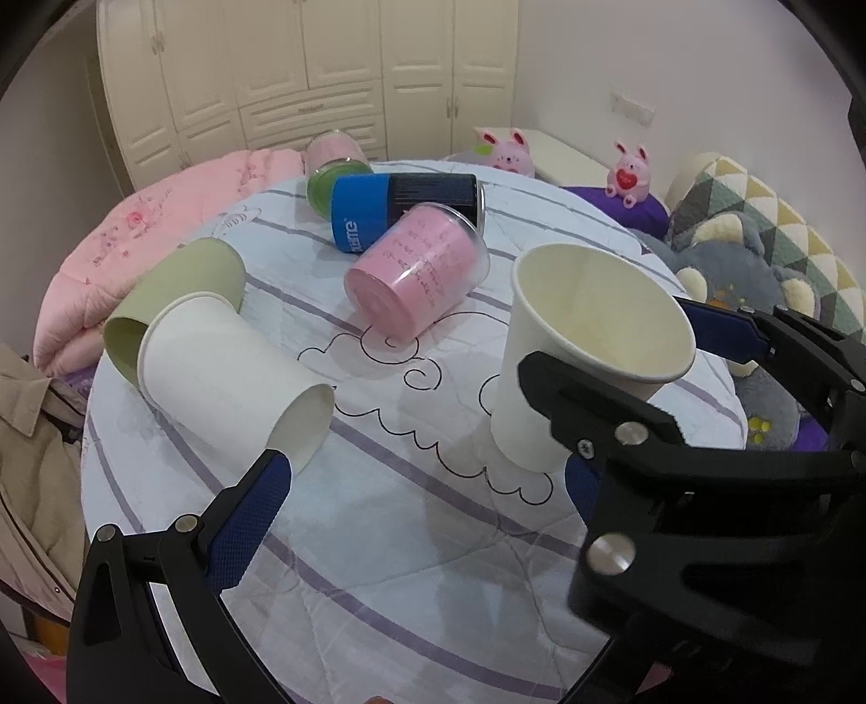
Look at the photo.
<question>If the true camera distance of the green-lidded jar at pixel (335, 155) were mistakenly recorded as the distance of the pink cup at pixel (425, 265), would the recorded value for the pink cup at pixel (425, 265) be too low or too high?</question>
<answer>too high</answer>
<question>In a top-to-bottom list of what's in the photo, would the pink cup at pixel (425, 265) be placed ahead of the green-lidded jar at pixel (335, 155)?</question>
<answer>no</answer>
